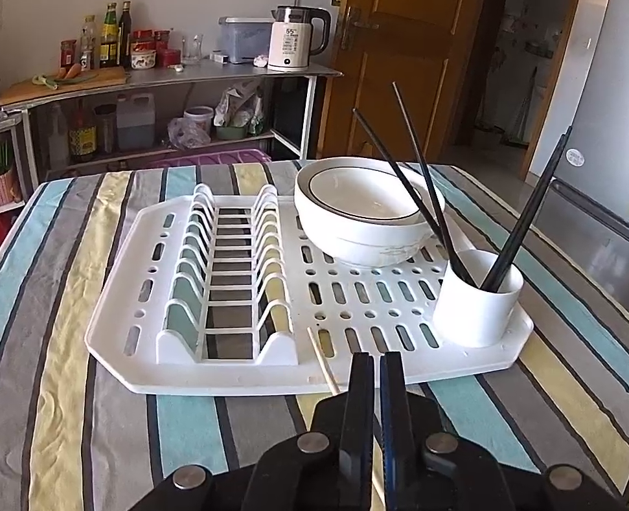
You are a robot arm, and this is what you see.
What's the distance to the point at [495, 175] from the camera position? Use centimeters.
Approx. 282.4 cm
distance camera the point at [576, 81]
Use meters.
Approx. 2.213 m
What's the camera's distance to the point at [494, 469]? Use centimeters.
Approx. 6.6 cm
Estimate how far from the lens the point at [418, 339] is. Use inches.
Approx. 13.0 in
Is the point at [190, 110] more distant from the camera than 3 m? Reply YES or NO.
NO
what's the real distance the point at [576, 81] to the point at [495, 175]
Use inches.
Approx. 39.1 in
